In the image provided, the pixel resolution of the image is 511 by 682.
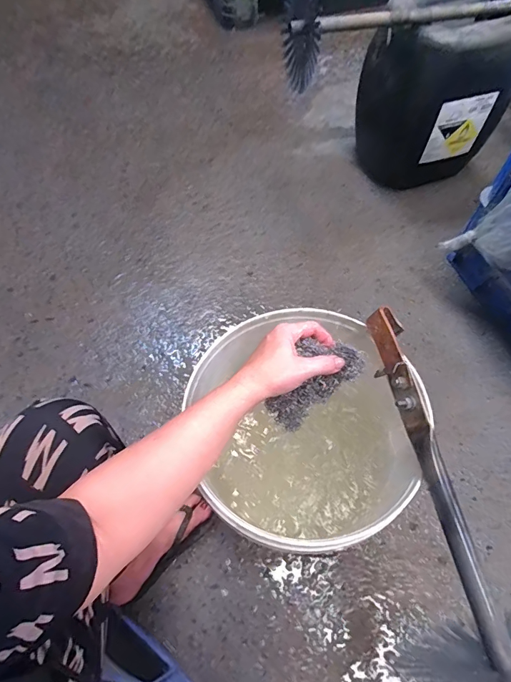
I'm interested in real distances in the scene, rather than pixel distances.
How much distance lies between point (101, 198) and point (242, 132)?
522 millimetres

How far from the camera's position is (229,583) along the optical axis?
68.8 cm

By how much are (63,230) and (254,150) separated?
0.64 m

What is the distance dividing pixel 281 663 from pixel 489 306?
2.953 feet

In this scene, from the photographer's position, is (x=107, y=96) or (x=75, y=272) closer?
(x=75, y=272)

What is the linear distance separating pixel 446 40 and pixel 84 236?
0.99 meters

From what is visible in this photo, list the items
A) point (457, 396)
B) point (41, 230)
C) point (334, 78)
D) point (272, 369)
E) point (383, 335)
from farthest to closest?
point (334, 78) > point (41, 230) > point (457, 396) > point (383, 335) > point (272, 369)

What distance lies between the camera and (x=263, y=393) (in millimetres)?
397

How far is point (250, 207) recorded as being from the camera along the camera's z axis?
1190 mm

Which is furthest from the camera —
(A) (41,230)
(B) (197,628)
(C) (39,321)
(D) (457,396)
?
(A) (41,230)

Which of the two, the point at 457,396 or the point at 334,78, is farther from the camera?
the point at 334,78

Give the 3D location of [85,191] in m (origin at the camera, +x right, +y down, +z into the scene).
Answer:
(-0.512, -0.447, 1.256)

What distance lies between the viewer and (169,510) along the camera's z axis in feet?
1.23

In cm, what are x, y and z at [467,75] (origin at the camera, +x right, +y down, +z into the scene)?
(49.0, -60.8, 95.2)

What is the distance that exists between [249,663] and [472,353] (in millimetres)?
779

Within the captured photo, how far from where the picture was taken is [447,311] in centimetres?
98.7

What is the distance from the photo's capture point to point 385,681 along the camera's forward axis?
606mm

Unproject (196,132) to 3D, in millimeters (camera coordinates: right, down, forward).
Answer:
(-197, -695, 1402)

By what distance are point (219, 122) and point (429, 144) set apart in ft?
2.38

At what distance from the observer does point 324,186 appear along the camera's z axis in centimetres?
123.7

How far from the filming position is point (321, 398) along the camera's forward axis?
1.476 feet

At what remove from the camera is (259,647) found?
0.64 meters

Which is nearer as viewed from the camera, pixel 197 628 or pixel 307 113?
pixel 197 628
